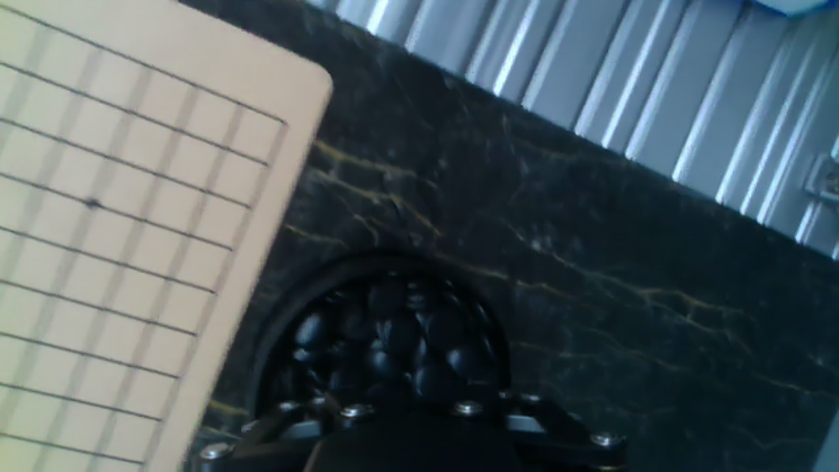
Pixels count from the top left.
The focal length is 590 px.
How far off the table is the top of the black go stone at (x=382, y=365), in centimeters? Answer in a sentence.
The top of the black go stone at (x=382, y=365) is 4.0 centimeters above the table.

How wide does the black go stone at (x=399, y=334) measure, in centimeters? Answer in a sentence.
For the black go stone at (x=399, y=334), the width is 1.9 centimeters.

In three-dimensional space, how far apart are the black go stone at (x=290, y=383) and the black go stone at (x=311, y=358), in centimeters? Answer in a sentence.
The segment joining the black go stone at (x=290, y=383) and the black go stone at (x=311, y=358) has a length of 1.5 centimeters.

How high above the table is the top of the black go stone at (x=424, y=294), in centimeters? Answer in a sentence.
The top of the black go stone at (x=424, y=294) is 4.1 centimeters above the table.

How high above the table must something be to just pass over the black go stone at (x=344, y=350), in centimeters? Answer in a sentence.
The top of the black go stone at (x=344, y=350) is 3.8 centimeters above the table.

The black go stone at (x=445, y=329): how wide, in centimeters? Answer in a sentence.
The real-world width of the black go stone at (x=445, y=329) is close to 2.0 centimeters.

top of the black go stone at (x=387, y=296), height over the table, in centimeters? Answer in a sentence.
Measured up from the table, the highest point of the black go stone at (x=387, y=296) is at 4.3 centimeters.

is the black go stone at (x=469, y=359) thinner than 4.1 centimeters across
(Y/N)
Y

